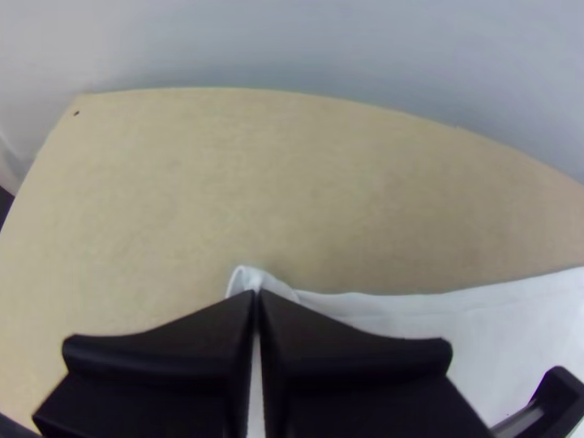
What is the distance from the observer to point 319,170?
0.534 feet

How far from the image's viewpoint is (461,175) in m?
0.162

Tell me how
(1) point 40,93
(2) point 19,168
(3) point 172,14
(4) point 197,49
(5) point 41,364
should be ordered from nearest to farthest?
(5) point 41,364
(3) point 172,14
(4) point 197,49
(1) point 40,93
(2) point 19,168

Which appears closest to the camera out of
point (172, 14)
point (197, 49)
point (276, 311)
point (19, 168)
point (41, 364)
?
point (276, 311)

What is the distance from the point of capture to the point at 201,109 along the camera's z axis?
0.188 m

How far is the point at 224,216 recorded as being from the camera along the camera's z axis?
0.151 meters

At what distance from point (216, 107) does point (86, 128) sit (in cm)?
12.7

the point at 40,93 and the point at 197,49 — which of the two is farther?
the point at 40,93

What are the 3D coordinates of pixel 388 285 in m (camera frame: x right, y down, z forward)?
(0.050, 0.033, 0.134)

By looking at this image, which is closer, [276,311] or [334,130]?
[276,311]

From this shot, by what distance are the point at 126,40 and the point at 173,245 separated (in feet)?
0.622

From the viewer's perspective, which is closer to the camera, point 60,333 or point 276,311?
point 276,311

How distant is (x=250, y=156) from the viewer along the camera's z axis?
168 mm

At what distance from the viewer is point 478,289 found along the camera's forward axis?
0.130 m

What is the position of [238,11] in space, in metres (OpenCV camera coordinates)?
(-0.033, -0.150, 0.158)

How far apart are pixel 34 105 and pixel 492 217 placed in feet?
1.681

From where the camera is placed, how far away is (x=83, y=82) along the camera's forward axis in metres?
0.211

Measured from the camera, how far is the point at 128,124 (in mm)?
187

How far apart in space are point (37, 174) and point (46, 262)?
0.099 metres

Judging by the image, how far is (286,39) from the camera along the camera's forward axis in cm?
17.7

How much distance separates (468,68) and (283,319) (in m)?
0.223

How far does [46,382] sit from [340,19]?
31.5cm

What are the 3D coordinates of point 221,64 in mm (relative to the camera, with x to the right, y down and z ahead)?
(-54, -128, 200)
